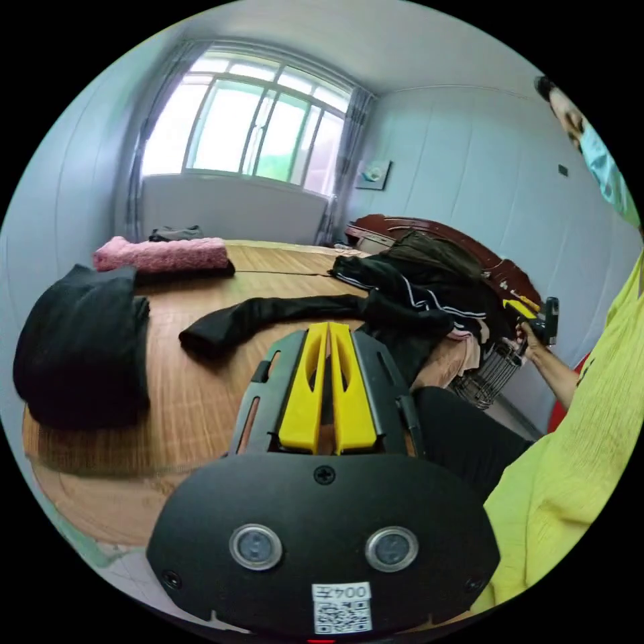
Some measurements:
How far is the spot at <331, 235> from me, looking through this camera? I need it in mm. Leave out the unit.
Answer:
2860
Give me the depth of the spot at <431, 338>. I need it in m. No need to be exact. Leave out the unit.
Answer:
0.65
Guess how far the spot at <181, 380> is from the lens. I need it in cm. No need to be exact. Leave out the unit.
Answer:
29
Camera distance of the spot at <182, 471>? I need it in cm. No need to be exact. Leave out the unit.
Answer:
17
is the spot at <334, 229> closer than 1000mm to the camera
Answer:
no
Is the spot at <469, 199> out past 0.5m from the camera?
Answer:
yes
